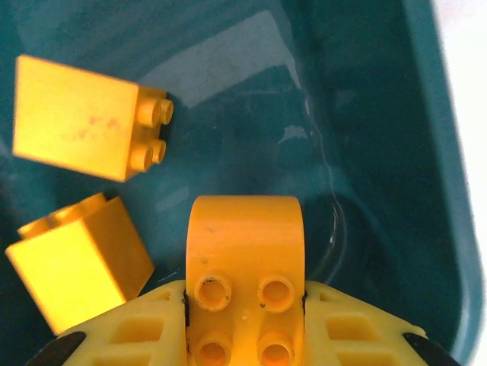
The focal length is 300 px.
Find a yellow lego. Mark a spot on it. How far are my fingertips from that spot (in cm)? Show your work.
Where the fingertips would meet: at (245, 299), depth ≈ 9.3 cm
Yellow lego: at (84, 121), depth ≈ 9.6 cm
Ahead = object depth − fingertip depth = 9.6 − 9.3 = 0.3 cm
Right of the fingertips ≈ -5.2 cm
Down from the fingertips ≈ -5.6 cm
Distance = √(ahead² + right² + down²) = √(0.3² + (-5.2)² + (-5.6)²) = 7.6 cm
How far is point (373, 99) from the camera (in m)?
0.084
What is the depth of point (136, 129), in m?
0.099
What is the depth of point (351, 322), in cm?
6.7
